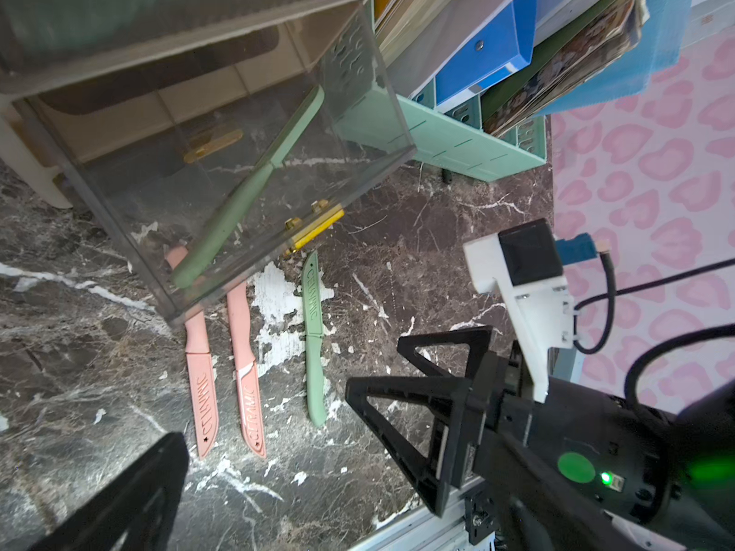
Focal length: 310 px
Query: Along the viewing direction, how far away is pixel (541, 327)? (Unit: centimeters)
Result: 17.2
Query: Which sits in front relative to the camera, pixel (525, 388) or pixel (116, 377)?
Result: pixel (525, 388)
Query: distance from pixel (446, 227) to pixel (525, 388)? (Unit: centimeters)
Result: 31.7
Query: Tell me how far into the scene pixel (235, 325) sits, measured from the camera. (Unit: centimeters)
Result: 26.9
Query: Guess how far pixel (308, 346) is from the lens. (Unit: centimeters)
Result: 31.5
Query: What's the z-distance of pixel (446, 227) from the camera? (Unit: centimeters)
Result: 47.3
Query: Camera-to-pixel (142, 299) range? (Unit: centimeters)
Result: 23.0
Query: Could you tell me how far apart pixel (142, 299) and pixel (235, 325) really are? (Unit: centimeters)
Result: 7.6
